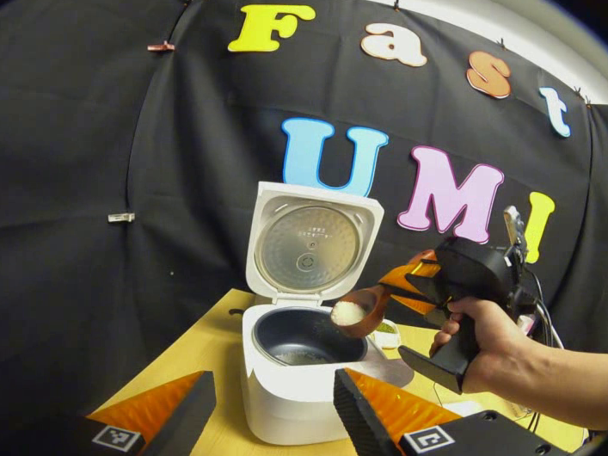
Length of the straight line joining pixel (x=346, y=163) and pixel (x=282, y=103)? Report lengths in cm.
30.2
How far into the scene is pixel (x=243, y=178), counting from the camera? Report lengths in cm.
85.2
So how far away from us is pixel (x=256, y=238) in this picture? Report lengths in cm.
47.6
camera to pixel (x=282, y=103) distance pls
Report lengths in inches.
31.6
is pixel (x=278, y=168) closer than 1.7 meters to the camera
yes
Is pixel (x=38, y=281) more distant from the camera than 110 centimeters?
no
